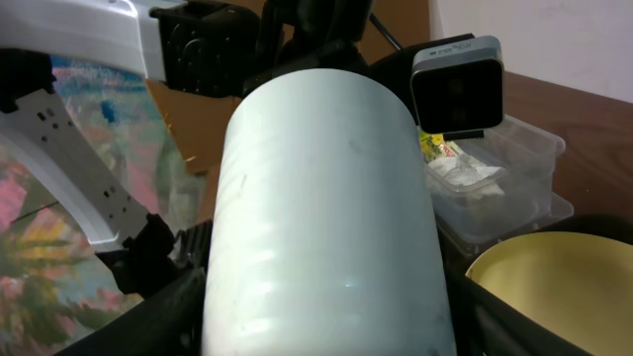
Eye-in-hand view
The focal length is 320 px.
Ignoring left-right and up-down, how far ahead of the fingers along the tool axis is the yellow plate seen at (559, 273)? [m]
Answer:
0.184
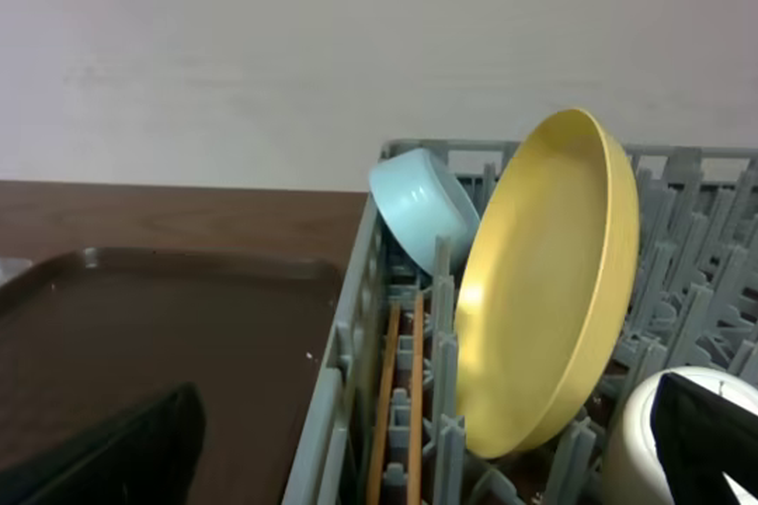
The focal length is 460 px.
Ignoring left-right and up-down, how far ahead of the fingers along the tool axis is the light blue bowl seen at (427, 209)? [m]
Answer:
0.258
